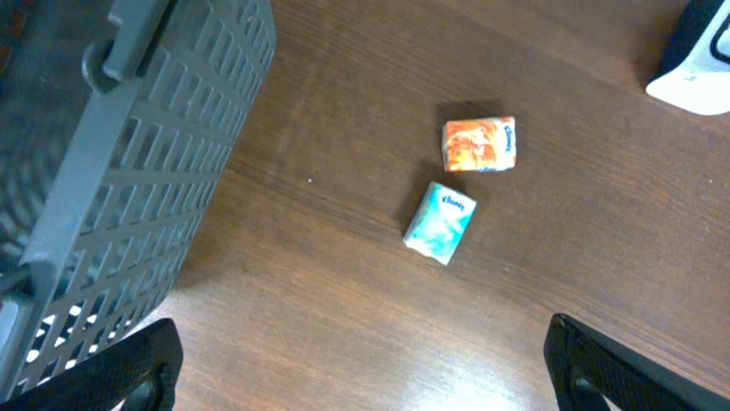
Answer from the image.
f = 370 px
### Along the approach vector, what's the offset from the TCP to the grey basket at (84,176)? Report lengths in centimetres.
About 8.7 centimetres.

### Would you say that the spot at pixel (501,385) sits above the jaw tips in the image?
No.

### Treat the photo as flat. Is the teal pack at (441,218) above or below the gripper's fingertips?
Above.

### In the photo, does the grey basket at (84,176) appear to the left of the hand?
Yes.

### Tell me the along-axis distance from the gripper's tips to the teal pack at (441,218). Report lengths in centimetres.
About 27.6 centimetres.

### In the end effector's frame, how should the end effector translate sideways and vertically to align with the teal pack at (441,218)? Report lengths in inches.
3.2 inches right, 4.4 inches down.

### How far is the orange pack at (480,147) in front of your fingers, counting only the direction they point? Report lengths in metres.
About 0.312 metres.

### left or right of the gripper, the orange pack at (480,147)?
Right.

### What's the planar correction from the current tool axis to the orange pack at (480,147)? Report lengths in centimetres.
12.2 centimetres right, 4.5 centimetres down.

